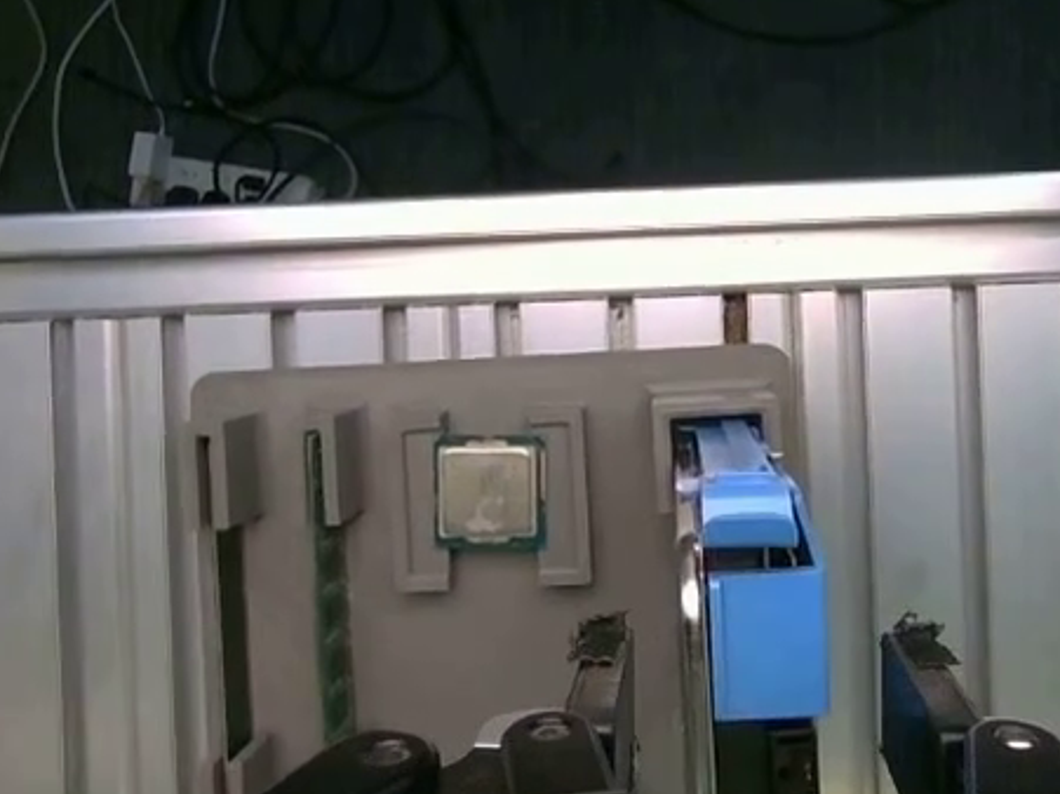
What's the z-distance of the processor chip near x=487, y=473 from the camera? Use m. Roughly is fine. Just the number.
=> 0.30
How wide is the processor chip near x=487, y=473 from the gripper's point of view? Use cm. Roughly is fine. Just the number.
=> 3
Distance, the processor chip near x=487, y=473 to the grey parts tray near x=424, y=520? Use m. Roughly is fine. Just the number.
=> 0.03
